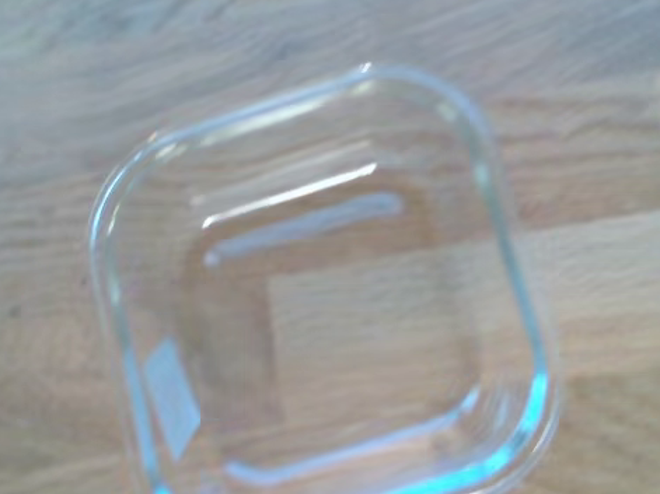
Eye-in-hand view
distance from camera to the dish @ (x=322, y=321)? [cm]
30.2 cm.
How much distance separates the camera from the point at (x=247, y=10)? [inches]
12.8 in.
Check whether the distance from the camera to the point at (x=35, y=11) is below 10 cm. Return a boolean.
False
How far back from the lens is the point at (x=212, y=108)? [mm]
319 mm.
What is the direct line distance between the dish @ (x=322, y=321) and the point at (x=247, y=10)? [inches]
4.9 in.
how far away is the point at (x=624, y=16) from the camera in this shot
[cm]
31.7 cm.
